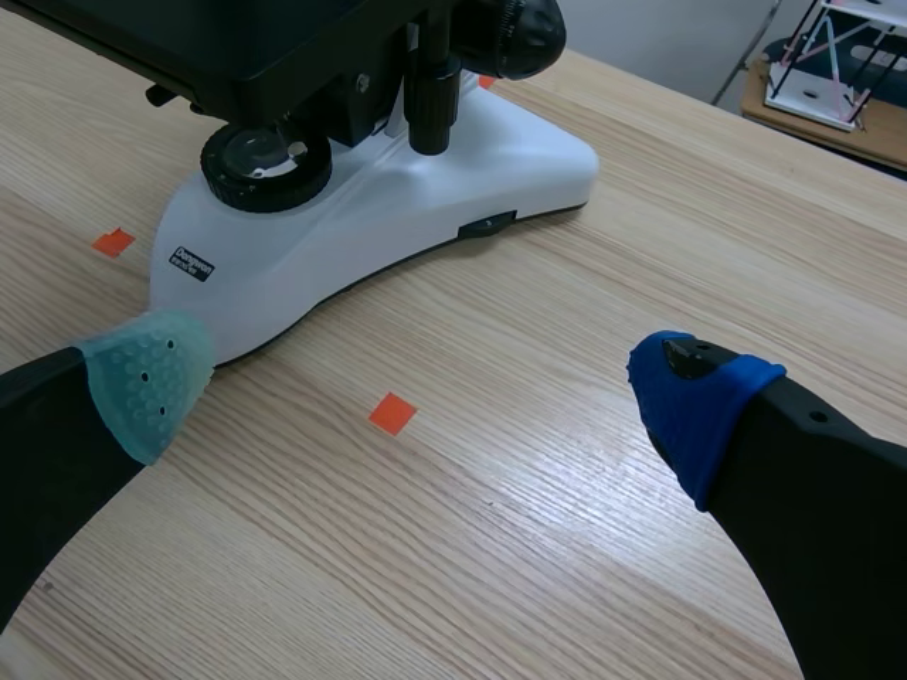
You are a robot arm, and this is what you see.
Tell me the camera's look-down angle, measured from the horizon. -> 57°
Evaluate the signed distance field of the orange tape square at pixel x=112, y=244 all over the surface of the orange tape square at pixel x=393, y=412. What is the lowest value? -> 20 cm
